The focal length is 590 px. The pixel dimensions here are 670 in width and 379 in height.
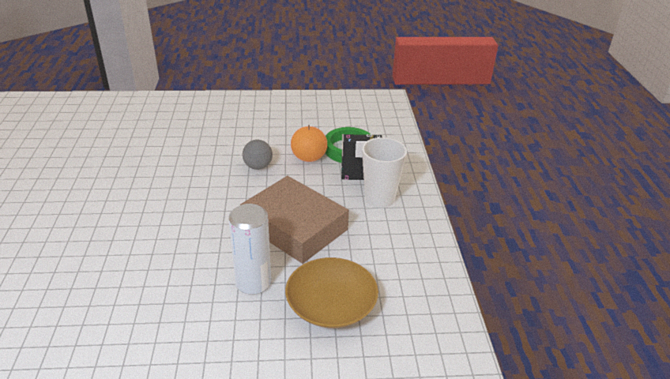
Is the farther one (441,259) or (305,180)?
(305,180)

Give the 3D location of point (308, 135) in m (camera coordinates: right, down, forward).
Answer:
(-0.050, -0.101, 1.099)

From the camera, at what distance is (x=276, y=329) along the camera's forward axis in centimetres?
81.1

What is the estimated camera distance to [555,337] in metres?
1.827

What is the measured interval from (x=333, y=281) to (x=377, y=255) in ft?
0.311

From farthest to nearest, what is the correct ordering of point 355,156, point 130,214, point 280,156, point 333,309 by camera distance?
point 280,156, point 355,156, point 130,214, point 333,309

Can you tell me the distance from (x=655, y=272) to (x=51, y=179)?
6.401ft

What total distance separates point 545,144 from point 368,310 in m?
2.171

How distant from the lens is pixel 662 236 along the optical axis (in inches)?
87.63

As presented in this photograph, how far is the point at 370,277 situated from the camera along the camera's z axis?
85.5 cm

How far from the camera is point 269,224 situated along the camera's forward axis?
0.925 meters

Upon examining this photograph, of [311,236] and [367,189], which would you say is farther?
[367,189]

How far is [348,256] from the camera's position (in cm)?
93.2

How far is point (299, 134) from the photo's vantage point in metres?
1.105

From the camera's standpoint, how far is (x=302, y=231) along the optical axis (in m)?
0.908

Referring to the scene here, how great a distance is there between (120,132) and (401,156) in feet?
1.945

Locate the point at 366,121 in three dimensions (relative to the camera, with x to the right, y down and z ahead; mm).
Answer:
(69, -146, 1266)
